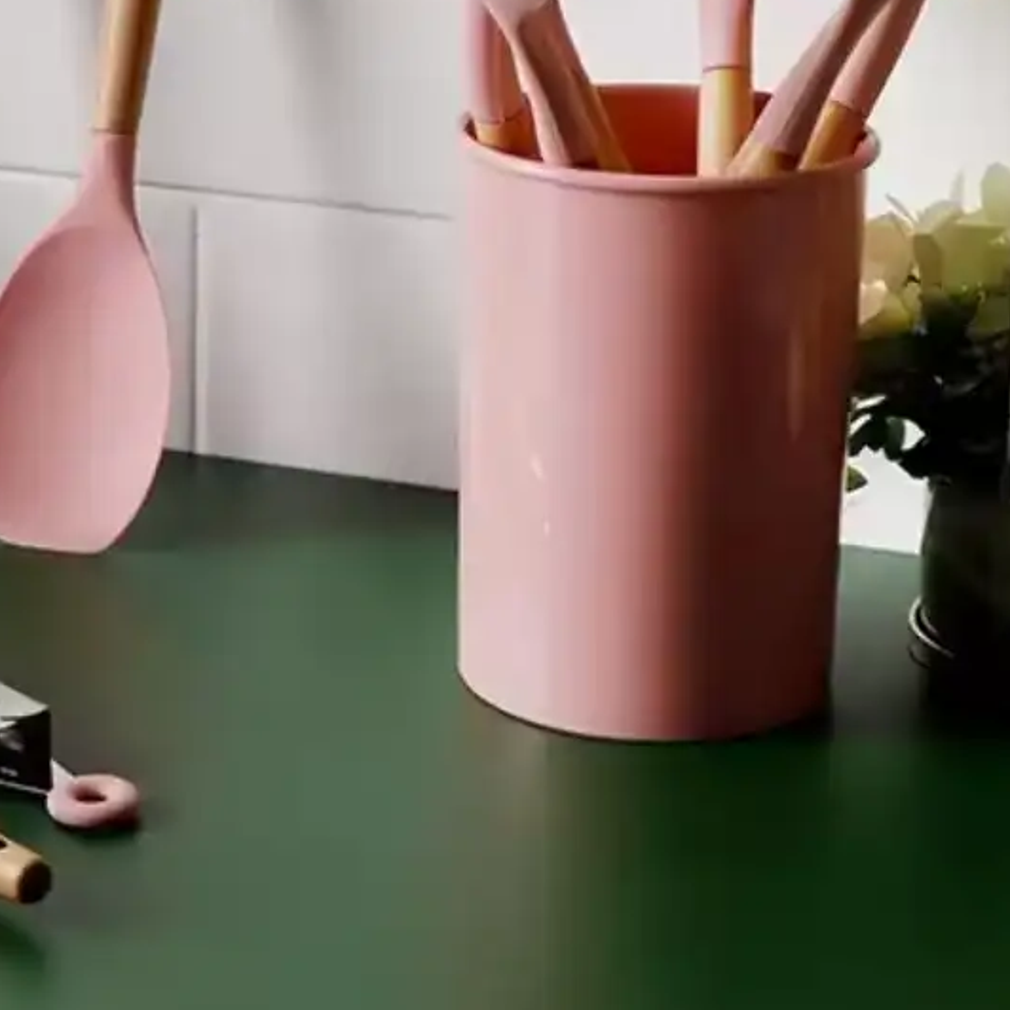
Q: I'd like the distance from the camera to the pink utensil holder.
A: roughly 1.31 m
Q: Depth order question: does the spot at 680,477 come after the spot at 384,154 going away from the camera?
A: no
Q: What's the distance to the spot at 289,367 from the camera position?
A: roughly 1.57 m
Q: How far away does the spot at 887,526 sit from the point where this was shot?
A: roughly 1.50 m
Q: Any idea how far the spot at 289,367 is from the pink utensil holder at 654,433?
A: roughly 0.27 m
